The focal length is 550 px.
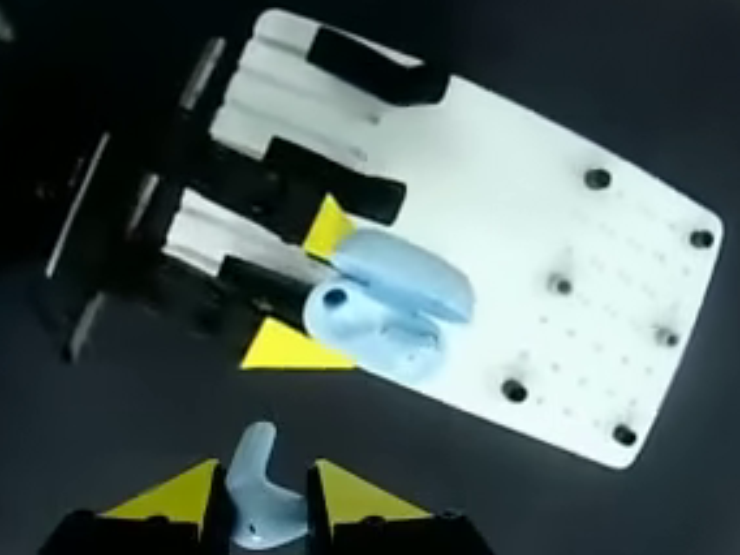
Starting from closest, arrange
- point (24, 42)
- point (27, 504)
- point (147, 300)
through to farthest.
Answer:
point (147, 300) → point (24, 42) → point (27, 504)

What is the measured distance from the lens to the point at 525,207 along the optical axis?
11.08 inches

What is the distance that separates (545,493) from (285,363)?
0.202m

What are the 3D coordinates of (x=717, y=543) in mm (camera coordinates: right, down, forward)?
(265, 192, 314)

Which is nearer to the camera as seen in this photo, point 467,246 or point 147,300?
point 147,300

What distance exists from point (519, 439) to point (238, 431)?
157 millimetres

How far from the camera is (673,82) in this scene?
28.6cm

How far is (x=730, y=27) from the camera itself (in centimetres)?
28.6

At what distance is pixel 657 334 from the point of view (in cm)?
29.2

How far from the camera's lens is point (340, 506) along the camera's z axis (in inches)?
3.48

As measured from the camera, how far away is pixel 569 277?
28.6 cm

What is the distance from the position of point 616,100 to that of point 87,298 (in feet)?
0.944

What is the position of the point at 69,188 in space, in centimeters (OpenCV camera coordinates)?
(-9.7, -2.9, 16.0)

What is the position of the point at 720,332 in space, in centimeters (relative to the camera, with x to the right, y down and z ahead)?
(22.5, 3.5, 29.9)

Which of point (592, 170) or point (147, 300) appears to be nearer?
point (147, 300)

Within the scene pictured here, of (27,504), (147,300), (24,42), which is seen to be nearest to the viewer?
(147,300)

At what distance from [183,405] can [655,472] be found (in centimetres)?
29.2

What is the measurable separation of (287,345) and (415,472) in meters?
0.148

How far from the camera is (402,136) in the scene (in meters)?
0.275

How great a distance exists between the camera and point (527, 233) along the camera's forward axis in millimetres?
282

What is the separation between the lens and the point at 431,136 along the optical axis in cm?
27.6

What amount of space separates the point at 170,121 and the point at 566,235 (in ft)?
0.680

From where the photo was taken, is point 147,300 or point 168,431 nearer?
point 147,300
